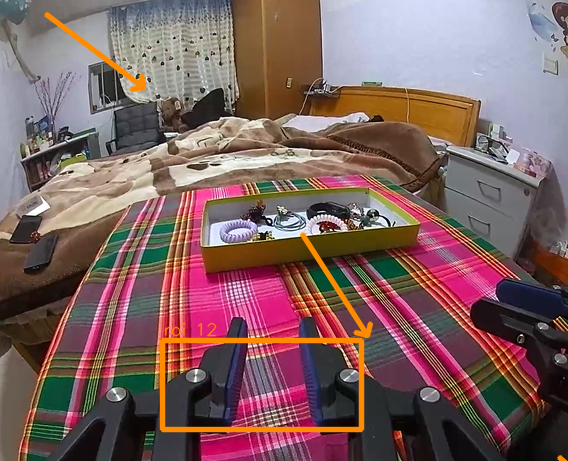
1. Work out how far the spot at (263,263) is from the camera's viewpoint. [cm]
29.1 centimeters
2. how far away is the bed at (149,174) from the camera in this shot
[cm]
83.7 centimeters
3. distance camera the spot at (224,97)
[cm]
248.3 centimeters
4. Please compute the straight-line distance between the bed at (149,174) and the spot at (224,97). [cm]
204.1 centimeters
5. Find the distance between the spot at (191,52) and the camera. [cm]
217.0 centimeters
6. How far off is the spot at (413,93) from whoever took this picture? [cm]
129.4 centimeters
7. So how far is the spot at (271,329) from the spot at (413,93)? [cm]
161.6 centimeters
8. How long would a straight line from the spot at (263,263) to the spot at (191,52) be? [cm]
282.5 centimeters
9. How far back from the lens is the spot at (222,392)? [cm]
6.5 centimeters
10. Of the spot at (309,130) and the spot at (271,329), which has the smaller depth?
the spot at (271,329)
